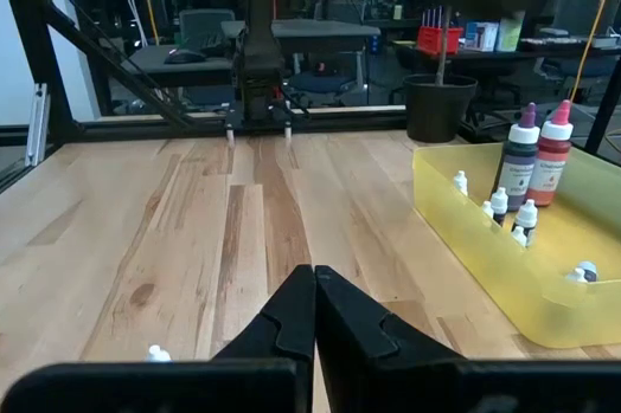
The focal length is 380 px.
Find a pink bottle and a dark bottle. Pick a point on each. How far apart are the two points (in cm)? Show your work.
Pink bottle: at (551, 154), depth: about 42.2 cm
Dark bottle: at (520, 160), depth: about 41.9 cm
Difference across the image: about 3.8 cm
Depth difference = 42.2 - 41.9 = 0.3 cm
Straight-line distance = sqrt(difference across the image^2 + depth difference^2) = sqrt(3.8^2 + 0.3^2) = 3.8 cm
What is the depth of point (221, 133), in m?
0.751
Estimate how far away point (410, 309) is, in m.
0.314
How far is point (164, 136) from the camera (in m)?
0.747
